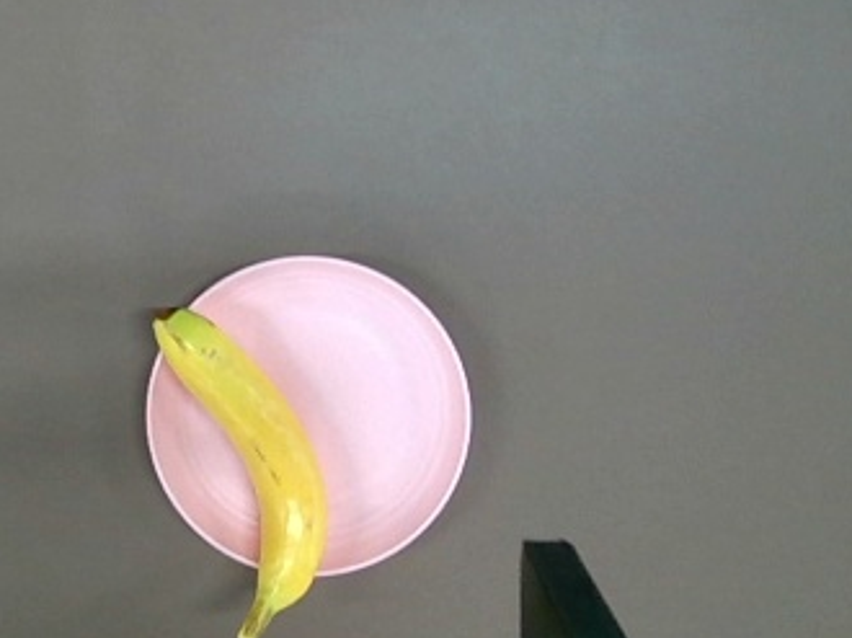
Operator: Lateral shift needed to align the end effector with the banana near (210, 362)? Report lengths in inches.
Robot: 1.3 in left to line up with the banana near (210, 362).
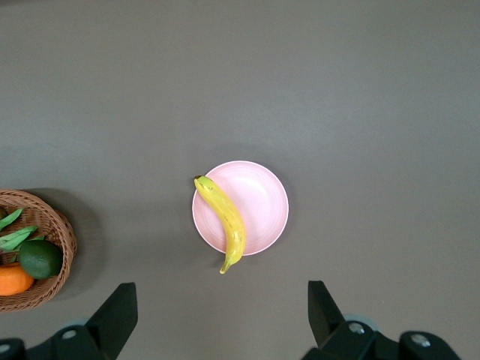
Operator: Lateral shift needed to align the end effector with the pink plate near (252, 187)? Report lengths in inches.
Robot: 1.5 in right to line up with the pink plate near (252, 187).
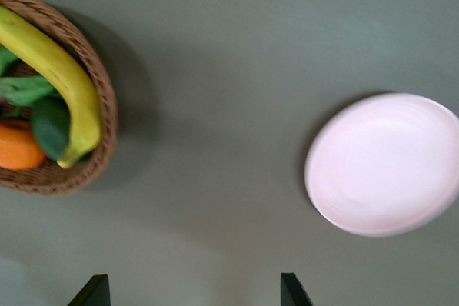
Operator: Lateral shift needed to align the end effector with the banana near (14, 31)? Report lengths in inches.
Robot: 8.0 in left to line up with the banana near (14, 31).
